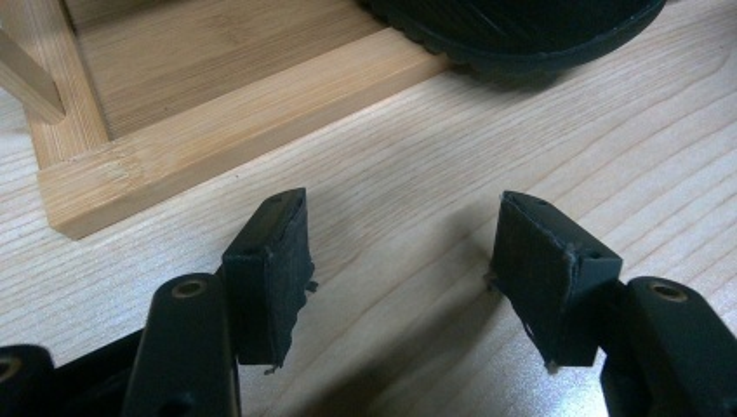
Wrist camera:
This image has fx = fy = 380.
Could you check which is nearer to the camera, the point at (522, 251) or the point at (51, 146)? Format: JSON
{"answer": "point at (522, 251)"}
Estimate how far from the lens the point at (242, 171) is. Measure in mm. Format: JSON
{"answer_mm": 120}
What's the distance to the point at (96, 304) from the camera position in mm? Format: JSON
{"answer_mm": 102}
What depth does the camera see the point at (289, 327) at in mm? Format: JSON
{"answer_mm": 76}
